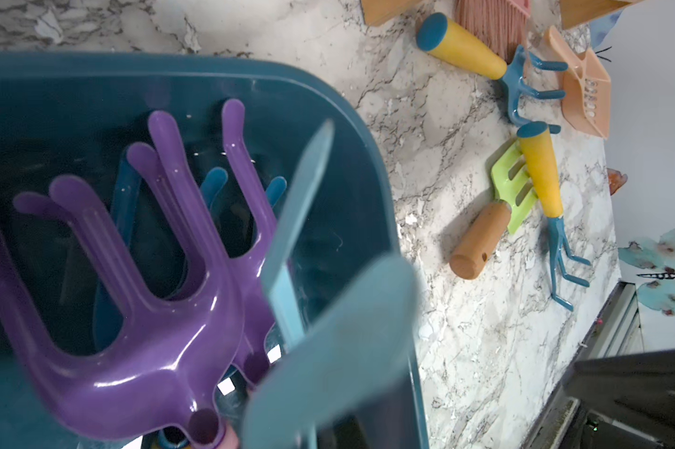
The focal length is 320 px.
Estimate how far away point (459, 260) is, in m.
0.24
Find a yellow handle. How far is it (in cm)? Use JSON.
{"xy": [534, 138], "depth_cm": 30.0}
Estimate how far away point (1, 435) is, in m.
0.11
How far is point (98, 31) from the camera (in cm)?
13.2
